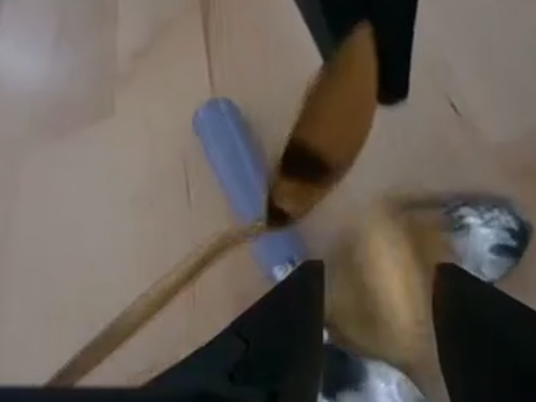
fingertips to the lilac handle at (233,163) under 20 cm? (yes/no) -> Yes.
